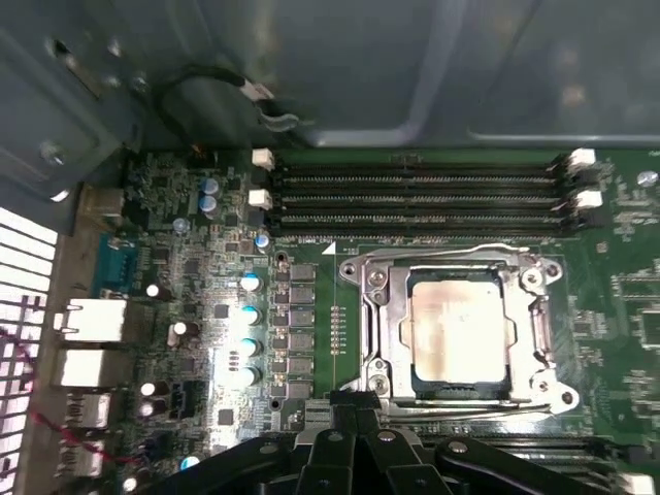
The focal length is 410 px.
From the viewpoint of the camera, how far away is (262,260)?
0.196m

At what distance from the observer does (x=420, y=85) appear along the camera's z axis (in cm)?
16.6

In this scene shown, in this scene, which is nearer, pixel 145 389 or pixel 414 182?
pixel 145 389

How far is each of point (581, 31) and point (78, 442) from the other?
0.784ft

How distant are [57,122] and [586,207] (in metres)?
0.211

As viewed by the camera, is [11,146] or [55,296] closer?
[11,146]

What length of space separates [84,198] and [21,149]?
5.1 centimetres

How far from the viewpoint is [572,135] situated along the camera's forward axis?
197 mm

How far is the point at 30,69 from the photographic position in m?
0.116

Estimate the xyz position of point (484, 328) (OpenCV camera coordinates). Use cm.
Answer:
(6.7, 3.3, 17.8)

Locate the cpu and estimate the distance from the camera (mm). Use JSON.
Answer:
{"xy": [456, 332], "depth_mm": 177}

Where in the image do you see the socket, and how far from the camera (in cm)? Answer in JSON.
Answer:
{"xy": [387, 310], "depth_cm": 18.3}

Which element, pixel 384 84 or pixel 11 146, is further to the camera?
pixel 384 84

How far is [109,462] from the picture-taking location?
0.544 ft

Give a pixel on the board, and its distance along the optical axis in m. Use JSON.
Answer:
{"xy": [187, 206], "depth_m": 0.205}

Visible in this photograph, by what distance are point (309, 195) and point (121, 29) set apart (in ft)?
0.331

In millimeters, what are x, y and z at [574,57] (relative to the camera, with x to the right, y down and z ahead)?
(90, -71, 147)

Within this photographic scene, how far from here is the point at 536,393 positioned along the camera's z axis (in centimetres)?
17.3

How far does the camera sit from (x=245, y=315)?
18.2cm

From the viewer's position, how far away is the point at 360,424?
0.415 ft
